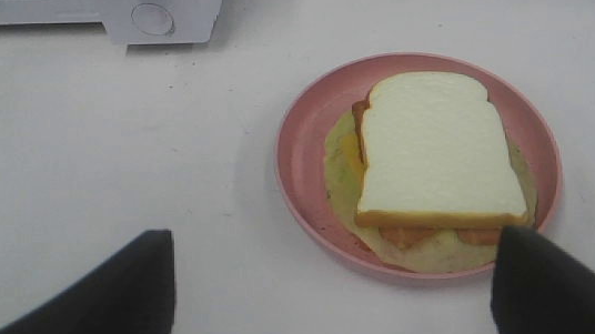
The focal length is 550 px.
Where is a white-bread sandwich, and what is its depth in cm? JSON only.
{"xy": [439, 172], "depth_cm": 37.6}
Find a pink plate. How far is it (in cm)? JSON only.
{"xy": [313, 114], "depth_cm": 46.5}
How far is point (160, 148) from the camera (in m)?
0.464
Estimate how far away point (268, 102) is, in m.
0.493
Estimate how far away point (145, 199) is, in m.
0.430
